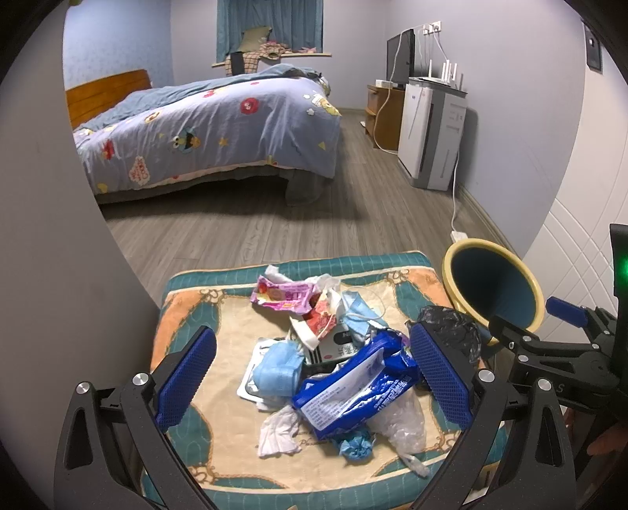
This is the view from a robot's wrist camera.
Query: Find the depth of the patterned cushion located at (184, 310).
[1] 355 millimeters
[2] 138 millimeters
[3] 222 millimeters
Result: 1
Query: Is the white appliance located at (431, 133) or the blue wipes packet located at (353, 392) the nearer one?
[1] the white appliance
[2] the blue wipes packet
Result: 2
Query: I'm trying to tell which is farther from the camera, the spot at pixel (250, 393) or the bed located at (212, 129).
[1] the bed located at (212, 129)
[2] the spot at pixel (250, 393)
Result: 1
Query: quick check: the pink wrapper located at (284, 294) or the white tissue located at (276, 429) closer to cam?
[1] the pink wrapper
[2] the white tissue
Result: 2
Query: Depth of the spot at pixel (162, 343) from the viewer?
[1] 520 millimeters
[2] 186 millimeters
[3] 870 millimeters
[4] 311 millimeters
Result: 4
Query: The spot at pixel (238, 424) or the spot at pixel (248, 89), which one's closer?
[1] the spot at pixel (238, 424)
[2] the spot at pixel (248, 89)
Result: 1
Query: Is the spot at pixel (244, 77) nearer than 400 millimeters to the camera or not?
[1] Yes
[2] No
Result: 2
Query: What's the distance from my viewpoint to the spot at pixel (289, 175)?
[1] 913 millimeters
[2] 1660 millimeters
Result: 1
